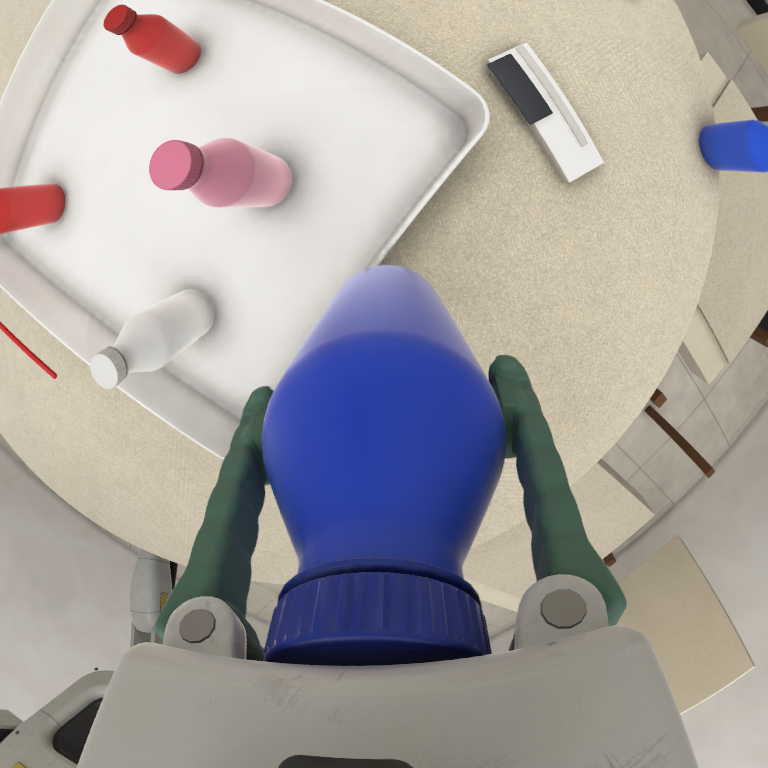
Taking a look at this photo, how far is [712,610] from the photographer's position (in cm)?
66.4

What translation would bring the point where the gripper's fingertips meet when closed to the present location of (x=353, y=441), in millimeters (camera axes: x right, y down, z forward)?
(-8, 5, -83)

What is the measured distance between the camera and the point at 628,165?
333mm

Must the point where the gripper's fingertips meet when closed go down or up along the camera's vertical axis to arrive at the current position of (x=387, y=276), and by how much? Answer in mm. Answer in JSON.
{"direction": "up", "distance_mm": 75}

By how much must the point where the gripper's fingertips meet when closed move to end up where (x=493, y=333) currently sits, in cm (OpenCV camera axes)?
(12.8, -6.8, 25.5)

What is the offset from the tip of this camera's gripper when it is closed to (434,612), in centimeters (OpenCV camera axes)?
(0.8, 3.1, -11.9)

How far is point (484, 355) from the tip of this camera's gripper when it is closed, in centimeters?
29.6

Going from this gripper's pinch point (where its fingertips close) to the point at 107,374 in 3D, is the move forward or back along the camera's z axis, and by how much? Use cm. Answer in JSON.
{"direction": "forward", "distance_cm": 8.2}

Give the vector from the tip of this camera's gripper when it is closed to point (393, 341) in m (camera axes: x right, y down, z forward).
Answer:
(0.002, -0.022, -0.061)

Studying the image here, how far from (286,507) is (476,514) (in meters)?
0.052

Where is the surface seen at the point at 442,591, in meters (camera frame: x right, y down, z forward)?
(0.011, 0.038, 0.062)

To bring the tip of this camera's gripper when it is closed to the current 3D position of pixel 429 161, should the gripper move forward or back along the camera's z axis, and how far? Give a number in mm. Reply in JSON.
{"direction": "forward", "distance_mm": 169}

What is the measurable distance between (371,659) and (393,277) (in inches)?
8.04

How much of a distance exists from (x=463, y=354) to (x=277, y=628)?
0.327 feet

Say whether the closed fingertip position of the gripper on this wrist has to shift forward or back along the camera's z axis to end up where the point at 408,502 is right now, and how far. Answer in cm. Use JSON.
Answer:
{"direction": "back", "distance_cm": 9.3}

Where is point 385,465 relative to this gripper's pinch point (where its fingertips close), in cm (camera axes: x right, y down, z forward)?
(0.0, 1.0, -8.8)

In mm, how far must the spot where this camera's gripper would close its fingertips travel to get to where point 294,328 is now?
283

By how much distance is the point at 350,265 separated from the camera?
1.302 feet

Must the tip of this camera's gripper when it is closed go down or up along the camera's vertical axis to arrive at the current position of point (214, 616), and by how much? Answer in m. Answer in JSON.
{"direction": "down", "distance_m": 0.042}

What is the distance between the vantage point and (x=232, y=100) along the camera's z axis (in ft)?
1.021
